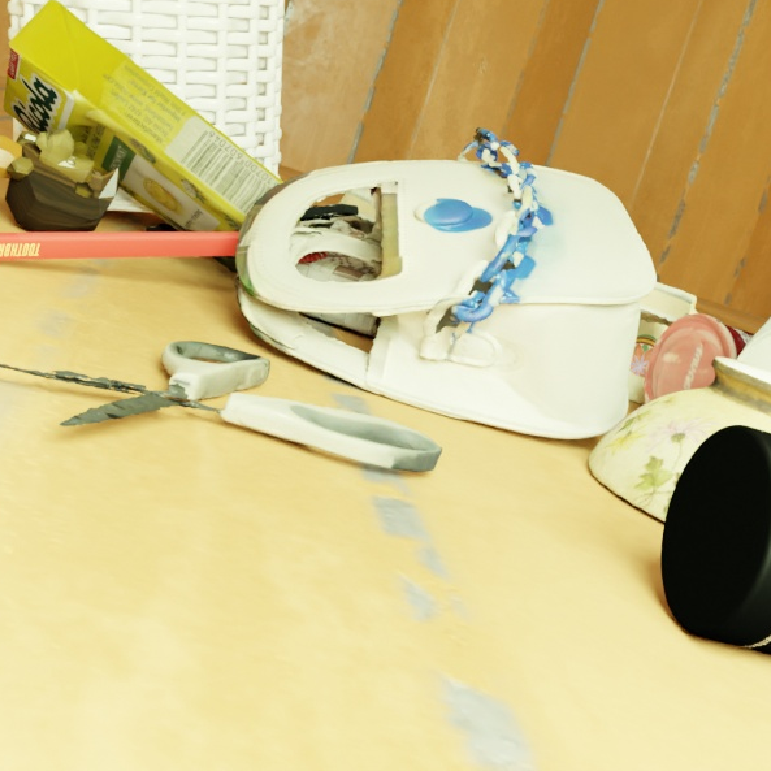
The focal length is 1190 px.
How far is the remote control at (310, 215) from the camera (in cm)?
78.7
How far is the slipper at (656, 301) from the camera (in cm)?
76.8
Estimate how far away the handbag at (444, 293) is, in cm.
59.2
